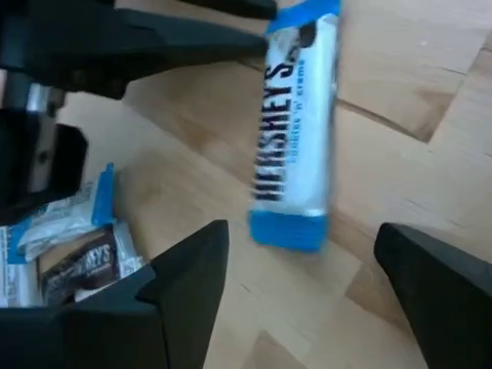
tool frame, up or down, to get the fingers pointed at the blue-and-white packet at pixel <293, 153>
up
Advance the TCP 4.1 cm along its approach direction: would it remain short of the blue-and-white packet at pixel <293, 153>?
nope
